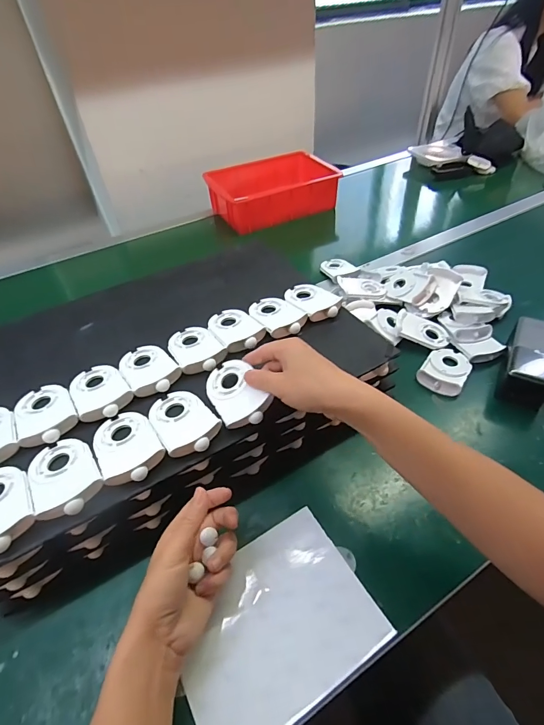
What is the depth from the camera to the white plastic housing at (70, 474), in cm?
36.0
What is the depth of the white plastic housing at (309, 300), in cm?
53.5
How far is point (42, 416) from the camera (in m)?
0.408
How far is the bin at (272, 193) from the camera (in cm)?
95.3
